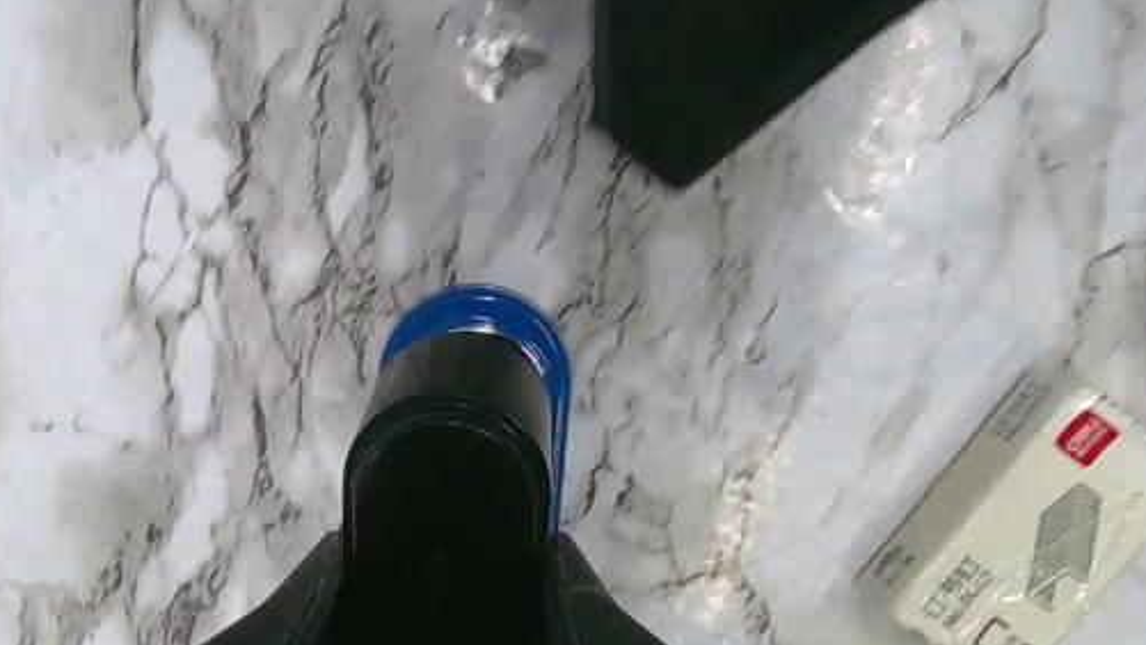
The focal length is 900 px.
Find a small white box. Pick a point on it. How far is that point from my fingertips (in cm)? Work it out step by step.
Where the fingertips would meet: at (452, 556), depth ≈ 14.9 cm
Small white box: at (1062, 488), depth ≈ 16.0 cm
Forward = object depth − fingertip depth = 16.0 − 14.9 = 1.1 cm
Right of the fingertips ≈ 11.0 cm
Down from the fingertips ≈ -1.1 cm
Distance = √(forward² + right² + down²) = √(1.1² + 11.0² + (-1.1)²) = 11.1 cm
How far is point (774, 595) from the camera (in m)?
0.183
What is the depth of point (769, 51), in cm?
9.0
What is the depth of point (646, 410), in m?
0.176
